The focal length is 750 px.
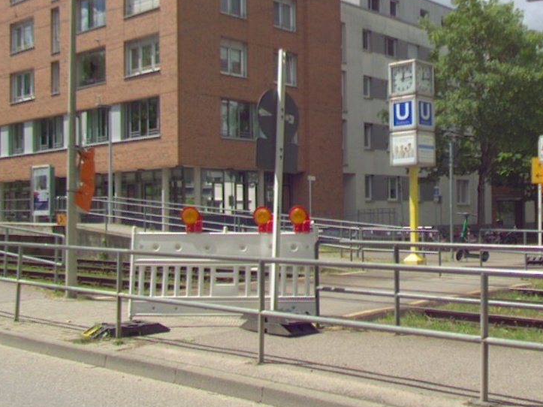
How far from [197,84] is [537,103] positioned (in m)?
16.4

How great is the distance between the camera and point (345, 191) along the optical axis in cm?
4359

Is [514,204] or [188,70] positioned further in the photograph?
[514,204]

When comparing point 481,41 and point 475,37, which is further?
point 481,41

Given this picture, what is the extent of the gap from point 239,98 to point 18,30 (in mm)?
15820

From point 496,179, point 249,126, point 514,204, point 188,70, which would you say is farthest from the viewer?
point 514,204

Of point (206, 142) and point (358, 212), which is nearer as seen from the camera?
point (206, 142)

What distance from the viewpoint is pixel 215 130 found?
113 feet

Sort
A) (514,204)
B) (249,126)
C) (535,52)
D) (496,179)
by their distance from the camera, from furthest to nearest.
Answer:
(514,204) → (496,179) → (535,52) → (249,126)

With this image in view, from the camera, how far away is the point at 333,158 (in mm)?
39808

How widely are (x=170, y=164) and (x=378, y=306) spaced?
24.0 m

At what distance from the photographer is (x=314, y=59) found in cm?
3902

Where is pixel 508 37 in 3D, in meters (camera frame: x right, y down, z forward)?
(11.90, -8.08, 36.68)

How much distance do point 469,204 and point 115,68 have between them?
27.8m

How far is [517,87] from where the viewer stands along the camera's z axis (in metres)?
34.8

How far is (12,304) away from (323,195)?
96.5 ft

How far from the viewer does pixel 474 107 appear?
35.2 metres

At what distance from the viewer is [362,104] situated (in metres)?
44.0

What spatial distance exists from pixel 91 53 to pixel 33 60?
203 inches

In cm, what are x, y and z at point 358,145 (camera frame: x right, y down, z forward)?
(516, -332, 4364)

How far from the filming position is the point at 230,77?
35.1 meters

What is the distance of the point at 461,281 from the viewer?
1370cm

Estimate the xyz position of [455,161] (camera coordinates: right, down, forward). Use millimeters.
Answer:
(4960, -1088, 19790)
